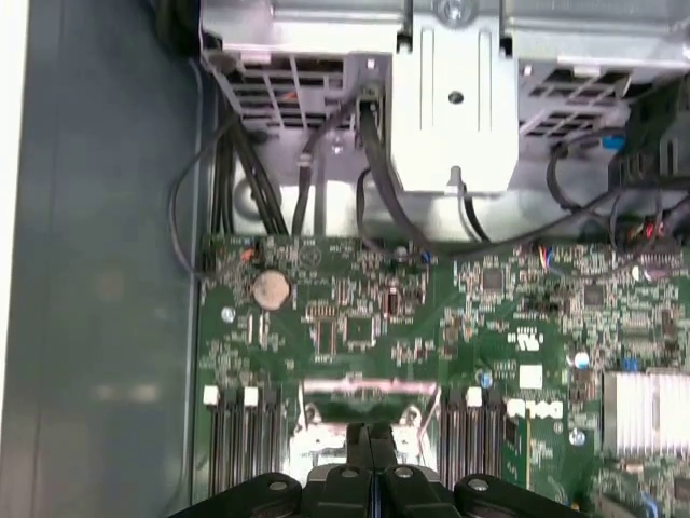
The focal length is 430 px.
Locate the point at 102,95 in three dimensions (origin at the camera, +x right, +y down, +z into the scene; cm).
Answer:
(-8.1, -5.7, 14.2)

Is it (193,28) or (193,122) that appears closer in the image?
(193,28)

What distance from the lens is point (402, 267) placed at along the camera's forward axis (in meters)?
0.24

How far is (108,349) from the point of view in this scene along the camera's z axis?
0.488 feet

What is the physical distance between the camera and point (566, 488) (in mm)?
236

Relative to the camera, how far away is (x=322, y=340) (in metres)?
0.24

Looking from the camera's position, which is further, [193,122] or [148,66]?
[193,122]

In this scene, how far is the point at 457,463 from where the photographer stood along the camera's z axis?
232 mm

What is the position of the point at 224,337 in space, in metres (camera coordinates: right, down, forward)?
(-0.066, 0.040, 0.237)

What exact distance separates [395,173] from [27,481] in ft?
0.48

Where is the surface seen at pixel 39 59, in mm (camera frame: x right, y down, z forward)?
(-81, -54, 112)

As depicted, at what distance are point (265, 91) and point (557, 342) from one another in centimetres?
20.5

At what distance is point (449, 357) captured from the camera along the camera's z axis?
0.24 m

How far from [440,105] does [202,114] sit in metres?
0.14

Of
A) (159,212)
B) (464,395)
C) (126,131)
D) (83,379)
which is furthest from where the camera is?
(464,395)

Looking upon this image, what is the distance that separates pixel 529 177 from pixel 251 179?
0.17 meters

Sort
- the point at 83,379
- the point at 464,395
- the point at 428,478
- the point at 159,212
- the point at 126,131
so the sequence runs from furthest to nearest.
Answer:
the point at 464,395
the point at 159,212
the point at 126,131
the point at 83,379
the point at 428,478

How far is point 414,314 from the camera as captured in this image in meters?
0.24

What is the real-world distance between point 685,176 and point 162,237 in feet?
0.73

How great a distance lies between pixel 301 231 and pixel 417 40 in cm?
12.6

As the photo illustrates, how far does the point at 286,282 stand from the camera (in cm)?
23.3

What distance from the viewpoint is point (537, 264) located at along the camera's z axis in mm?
242

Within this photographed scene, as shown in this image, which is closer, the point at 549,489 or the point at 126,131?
the point at 126,131
